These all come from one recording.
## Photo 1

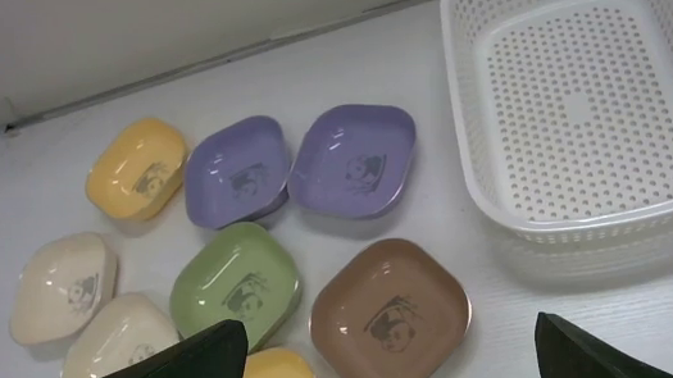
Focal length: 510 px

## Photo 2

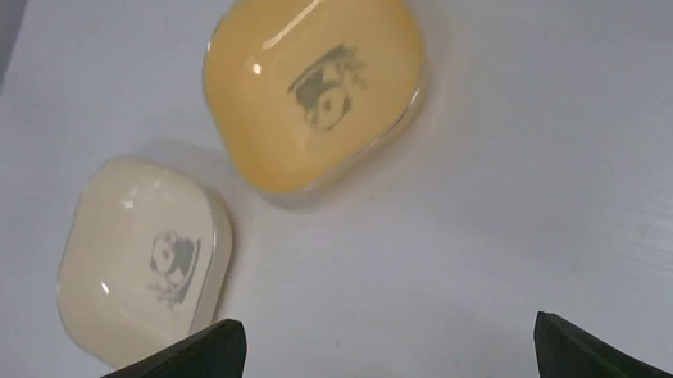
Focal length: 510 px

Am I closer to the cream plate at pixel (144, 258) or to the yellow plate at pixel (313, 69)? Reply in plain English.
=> The yellow plate.
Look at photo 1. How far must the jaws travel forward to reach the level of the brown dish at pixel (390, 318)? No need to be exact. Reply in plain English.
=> Approximately 203 millimetres.
